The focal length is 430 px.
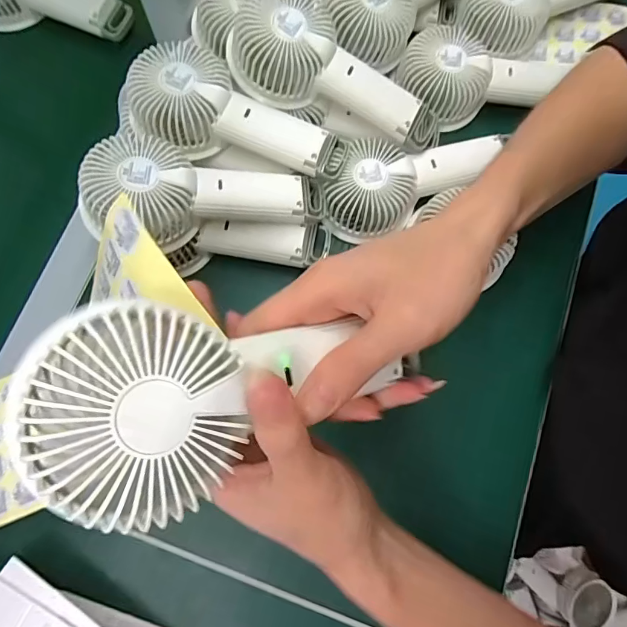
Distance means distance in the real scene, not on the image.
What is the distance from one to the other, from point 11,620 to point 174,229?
0.288 metres

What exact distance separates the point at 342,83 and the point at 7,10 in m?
0.358

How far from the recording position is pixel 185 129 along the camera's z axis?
34.5cm

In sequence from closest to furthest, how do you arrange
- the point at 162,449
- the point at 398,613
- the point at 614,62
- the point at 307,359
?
the point at 162,449
the point at 307,359
the point at 398,613
the point at 614,62

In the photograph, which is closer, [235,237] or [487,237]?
[487,237]

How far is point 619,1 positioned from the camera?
1.469ft

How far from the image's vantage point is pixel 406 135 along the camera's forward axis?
1.200ft

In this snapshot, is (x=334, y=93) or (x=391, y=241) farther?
(x=334, y=93)

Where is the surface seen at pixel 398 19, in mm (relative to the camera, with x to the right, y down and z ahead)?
(72, -250, 371)

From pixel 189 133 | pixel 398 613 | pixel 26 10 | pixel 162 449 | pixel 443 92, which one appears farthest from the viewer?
pixel 26 10

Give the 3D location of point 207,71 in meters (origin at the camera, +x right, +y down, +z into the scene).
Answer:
(-0.084, -0.190, 0.340)

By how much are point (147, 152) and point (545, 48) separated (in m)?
0.401

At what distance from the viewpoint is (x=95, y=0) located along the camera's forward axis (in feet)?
1.377

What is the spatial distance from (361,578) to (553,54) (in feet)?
1.630

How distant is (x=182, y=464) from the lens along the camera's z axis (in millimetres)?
153

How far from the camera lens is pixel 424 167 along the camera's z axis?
1.222 ft

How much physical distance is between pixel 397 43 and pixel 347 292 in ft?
0.975

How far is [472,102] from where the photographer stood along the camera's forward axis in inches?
15.66

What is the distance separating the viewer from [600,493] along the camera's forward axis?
0.309 metres

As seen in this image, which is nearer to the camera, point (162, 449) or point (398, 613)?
point (162, 449)

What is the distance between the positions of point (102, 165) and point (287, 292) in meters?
0.190

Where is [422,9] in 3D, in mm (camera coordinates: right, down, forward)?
(99, -277, 398)

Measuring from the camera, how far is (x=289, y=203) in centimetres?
34.4
